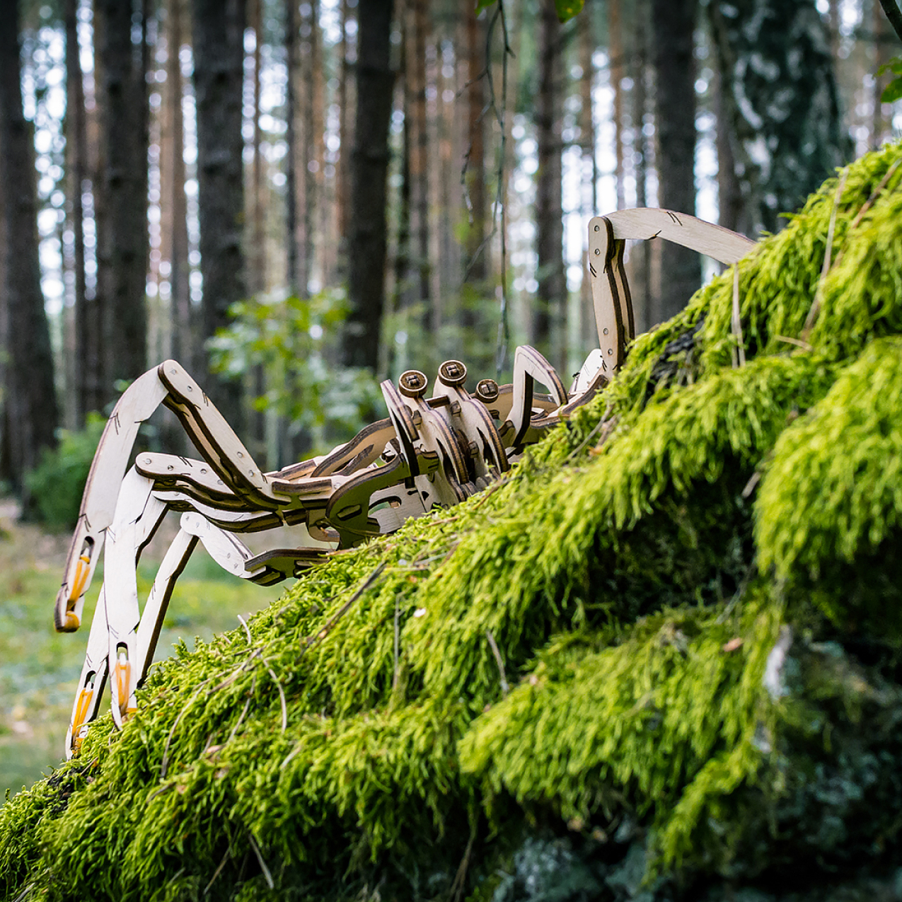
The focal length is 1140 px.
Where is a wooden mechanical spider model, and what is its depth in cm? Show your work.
Pixel: (320, 485)
Opposite edges: (55, 610), (748, 247)
Span in the image = sqrt((748 - 55)**2 + (610 - 247)**2) = 782 px
Physical span ~ 29.6 cm
Distance = focal length * physical span / span in the image = 1140 * 29.6 / 782 = 43.2 cm
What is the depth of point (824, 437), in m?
0.293
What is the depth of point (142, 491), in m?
0.425
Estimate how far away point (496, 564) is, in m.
0.342
